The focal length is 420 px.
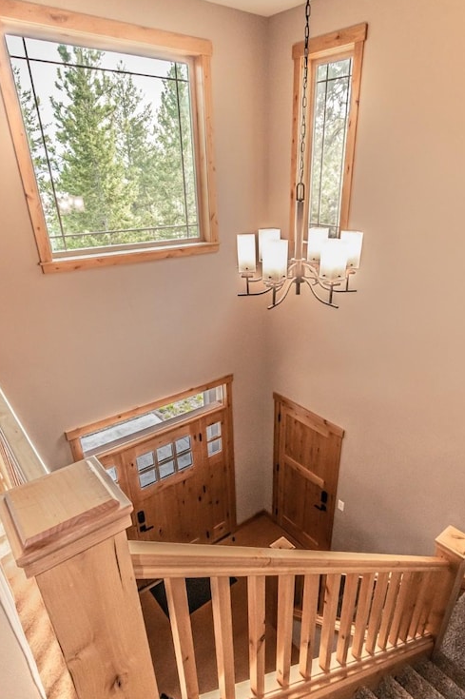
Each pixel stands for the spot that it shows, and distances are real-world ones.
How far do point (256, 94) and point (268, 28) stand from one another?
1.66ft

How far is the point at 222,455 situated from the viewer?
479 cm

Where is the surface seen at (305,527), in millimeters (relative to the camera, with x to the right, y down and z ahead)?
(893, 2166, 4913)

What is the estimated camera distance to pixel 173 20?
10.8 ft

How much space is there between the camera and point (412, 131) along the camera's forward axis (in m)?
2.93

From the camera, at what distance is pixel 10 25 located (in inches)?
110

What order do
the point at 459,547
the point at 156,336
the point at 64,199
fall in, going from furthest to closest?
the point at 156,336 → the point at 64,199 → the point at 459,547

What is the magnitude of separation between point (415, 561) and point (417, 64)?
3052mm

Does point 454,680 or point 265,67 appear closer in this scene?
point 454,680

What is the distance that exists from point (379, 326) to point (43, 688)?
123 inches

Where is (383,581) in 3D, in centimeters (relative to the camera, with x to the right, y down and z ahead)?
(68, 105, 180)

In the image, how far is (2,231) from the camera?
9.82 feet

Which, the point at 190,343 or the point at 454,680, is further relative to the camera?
the point at 190,343

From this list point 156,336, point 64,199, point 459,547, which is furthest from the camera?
point 156,336

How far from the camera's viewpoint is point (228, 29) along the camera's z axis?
11.6 ft

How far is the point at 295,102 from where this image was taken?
12.0ft

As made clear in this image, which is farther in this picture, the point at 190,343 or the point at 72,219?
the point at 190,343

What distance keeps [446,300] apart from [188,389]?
247 centimetres

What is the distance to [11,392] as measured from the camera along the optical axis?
3266 mm

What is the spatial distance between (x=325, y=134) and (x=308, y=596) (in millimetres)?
3511

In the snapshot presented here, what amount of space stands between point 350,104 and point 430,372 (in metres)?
2.16

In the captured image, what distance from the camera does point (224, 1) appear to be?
337 cm

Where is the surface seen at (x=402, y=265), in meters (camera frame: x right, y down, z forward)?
(1.31, -0.64, 3.18)
